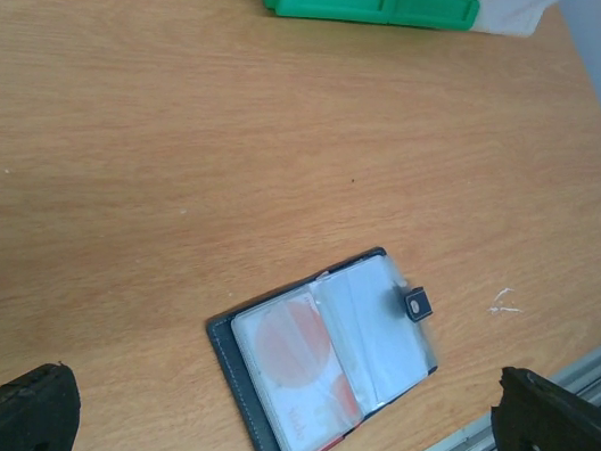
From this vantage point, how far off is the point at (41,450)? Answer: 8.0 centimeters, roughly.
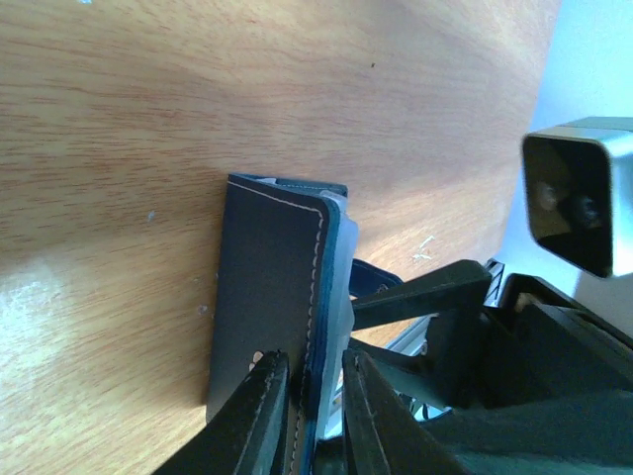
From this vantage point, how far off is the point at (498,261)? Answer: 70.0 centimeters, roughly.
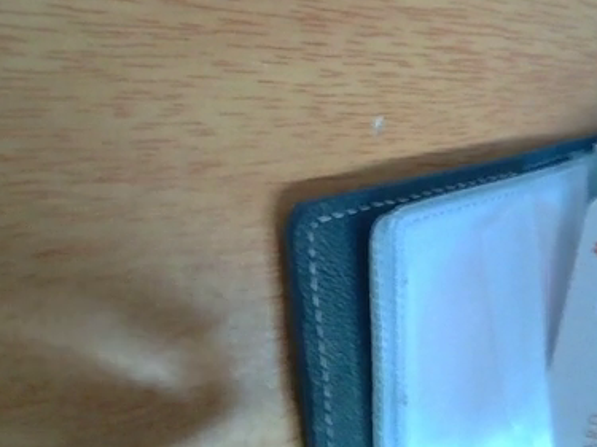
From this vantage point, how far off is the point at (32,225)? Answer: 8.5 centimeters, roughly.
